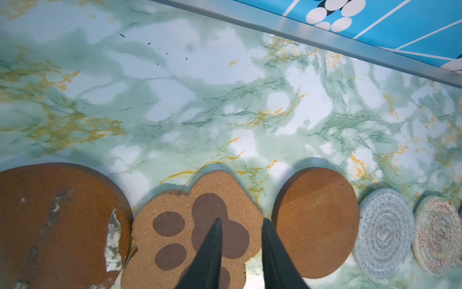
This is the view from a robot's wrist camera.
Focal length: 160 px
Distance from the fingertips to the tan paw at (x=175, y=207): 3 inches.
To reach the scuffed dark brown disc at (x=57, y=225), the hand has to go left.
